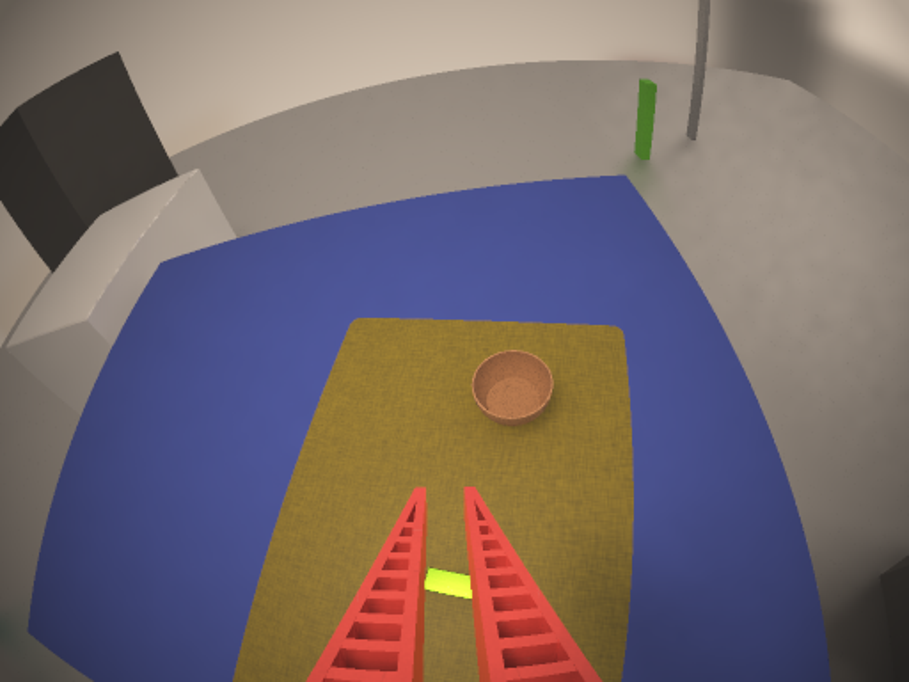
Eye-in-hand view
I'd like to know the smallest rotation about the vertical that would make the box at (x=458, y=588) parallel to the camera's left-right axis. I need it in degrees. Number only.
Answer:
13
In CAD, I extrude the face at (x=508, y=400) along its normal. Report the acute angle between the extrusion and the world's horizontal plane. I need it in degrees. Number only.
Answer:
90
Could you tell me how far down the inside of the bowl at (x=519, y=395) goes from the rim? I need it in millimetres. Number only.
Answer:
35
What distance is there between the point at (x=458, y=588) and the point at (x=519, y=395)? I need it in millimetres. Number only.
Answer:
218
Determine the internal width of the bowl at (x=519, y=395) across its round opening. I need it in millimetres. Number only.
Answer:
82
